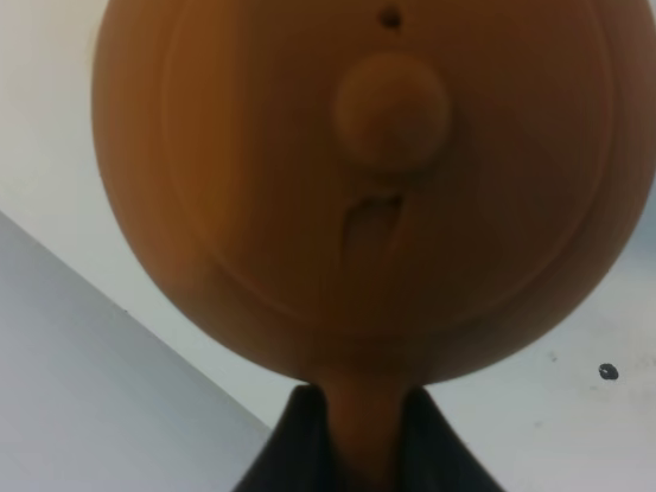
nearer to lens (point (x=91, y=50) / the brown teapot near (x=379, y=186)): The brown teapot near (x=379, y=186)
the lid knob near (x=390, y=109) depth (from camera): 8.7 cm
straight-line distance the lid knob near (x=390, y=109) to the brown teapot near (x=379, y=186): 1.0 cm
